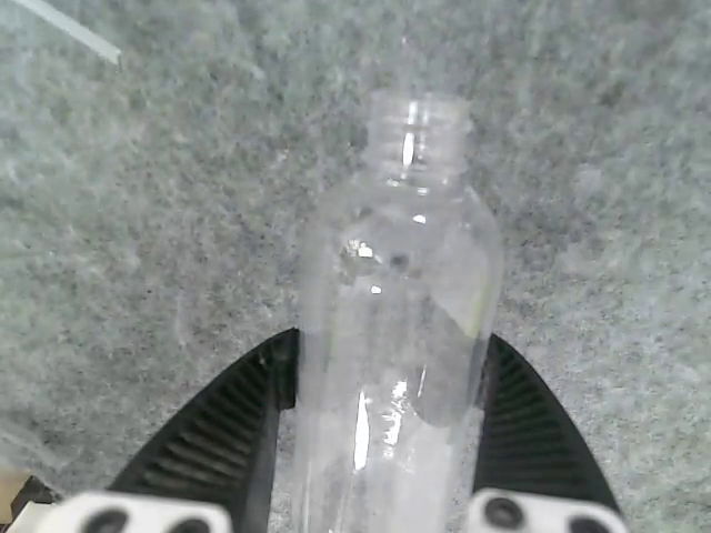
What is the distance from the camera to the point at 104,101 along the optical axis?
0.413ft

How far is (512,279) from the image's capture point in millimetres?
152

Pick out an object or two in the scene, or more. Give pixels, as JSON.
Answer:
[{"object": "clear bottle", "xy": [407, 288]}]

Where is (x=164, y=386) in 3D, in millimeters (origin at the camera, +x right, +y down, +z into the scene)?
(-58, 38, 157)

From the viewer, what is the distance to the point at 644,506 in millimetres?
190

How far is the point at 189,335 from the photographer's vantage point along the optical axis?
151 mm

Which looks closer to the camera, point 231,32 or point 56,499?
point 231,32

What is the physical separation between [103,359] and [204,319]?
0.033 metres

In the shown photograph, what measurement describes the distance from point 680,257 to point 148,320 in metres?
0.160

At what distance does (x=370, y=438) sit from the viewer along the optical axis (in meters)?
0.146

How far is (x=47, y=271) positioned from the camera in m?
0.141

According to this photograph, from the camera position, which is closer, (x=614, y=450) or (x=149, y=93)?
(x=149, y=93)

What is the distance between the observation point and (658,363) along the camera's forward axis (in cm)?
16.7

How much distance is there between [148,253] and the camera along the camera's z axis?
14.1 cm

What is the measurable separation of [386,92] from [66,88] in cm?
7.9

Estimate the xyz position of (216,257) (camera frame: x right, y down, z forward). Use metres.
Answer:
(-0.038, -0.002, 0.143)

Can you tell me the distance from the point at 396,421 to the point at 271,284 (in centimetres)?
5.4
